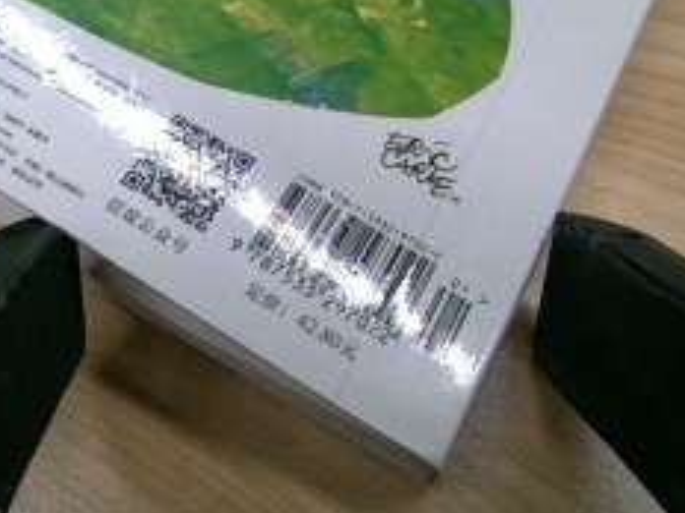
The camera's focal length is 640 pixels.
the barcode at (332, 249) width (centimeters): 1.1
the barcode at (332, 249) measured length (centimeters): 2.9
the barcode at (332, 249) distance from the book at (267, 75) (centimeters): 2.8
sensor-to-QR code at (190, 175) distance (centimeters): 9.7
